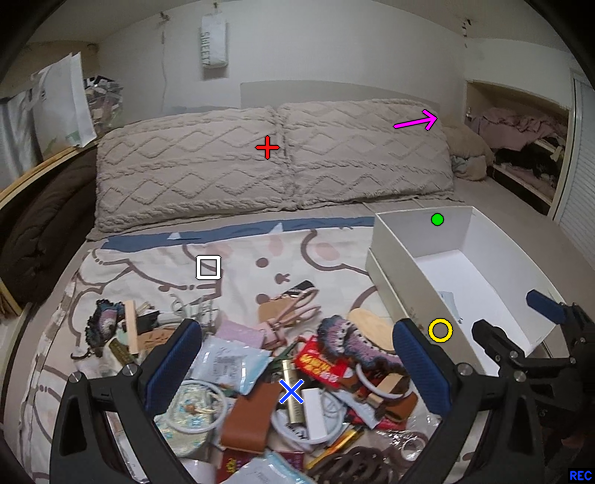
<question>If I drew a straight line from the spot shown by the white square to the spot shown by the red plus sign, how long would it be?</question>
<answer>426 millimeters</answer>
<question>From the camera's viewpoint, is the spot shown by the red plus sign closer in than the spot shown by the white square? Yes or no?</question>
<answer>No</answer>
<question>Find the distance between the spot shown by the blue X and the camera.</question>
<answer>226 millimeters</answer>
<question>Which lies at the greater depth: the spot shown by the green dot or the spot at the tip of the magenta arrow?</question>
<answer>The spot at the tip of the magenta arrow</answer>
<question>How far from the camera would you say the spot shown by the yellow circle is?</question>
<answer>210 millimeters</answer>
